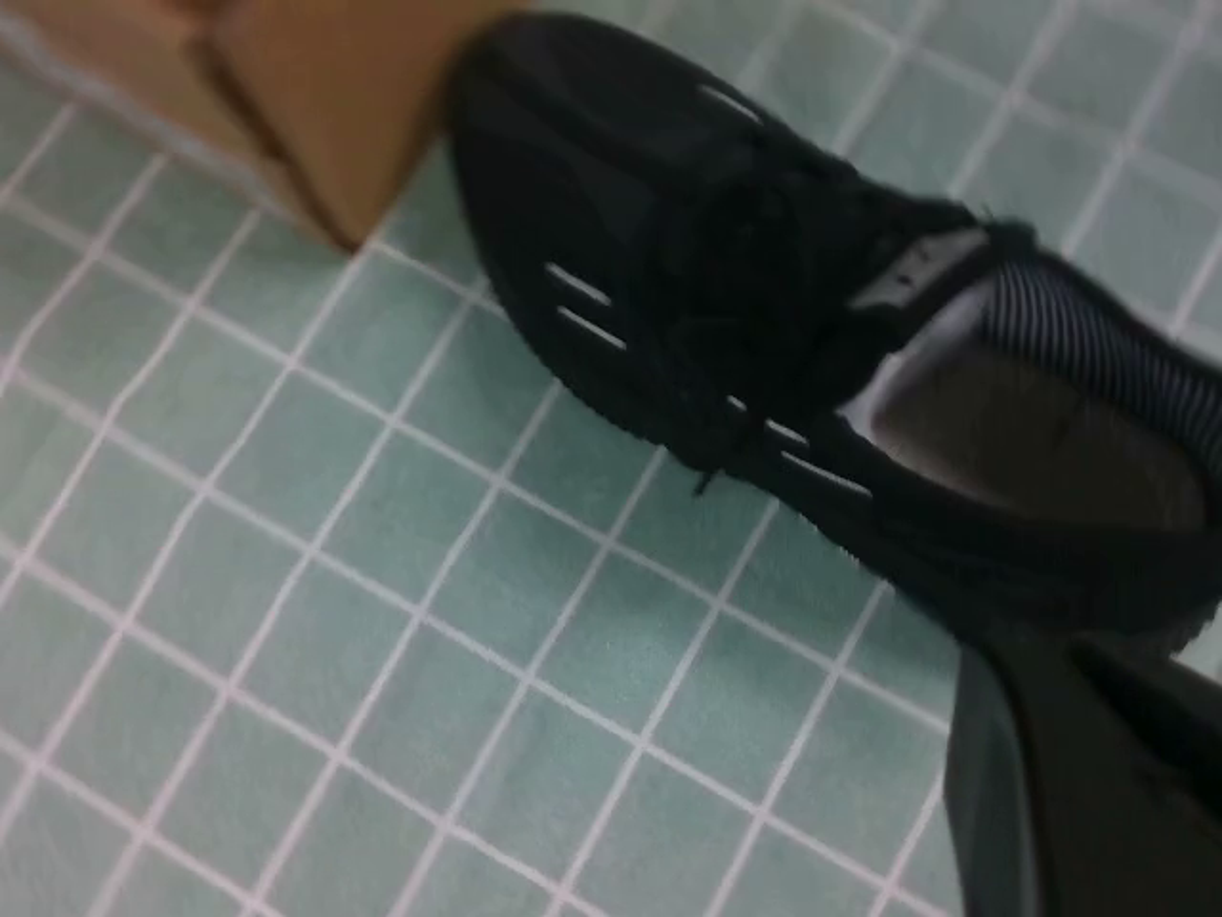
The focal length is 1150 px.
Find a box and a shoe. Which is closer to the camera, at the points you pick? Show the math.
Box: pixel (302, 100), depth: about 29.7 cm
Shoe: pixel (842, 342), depth: about 26.8 cm
Comparison: 26.8 < 29.7
Answer: shoe
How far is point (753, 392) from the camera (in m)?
0.29
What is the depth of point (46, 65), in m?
0.36
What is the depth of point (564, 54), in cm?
32.6
